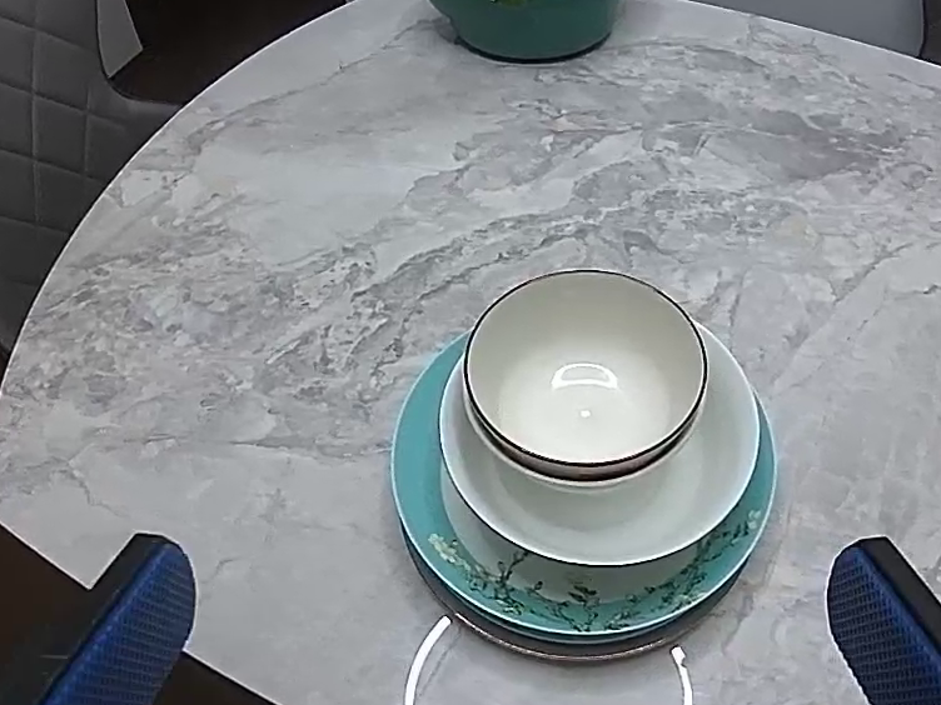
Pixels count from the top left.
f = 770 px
Moving sideways, through which edge could the large white bowl seen at column 675, row 503 leave the frame only after the longer trip: right or left?
left
For someone standing in front of the camera and facing it, is the large white bowl seen at column 675, row 503 to their right or left?
left
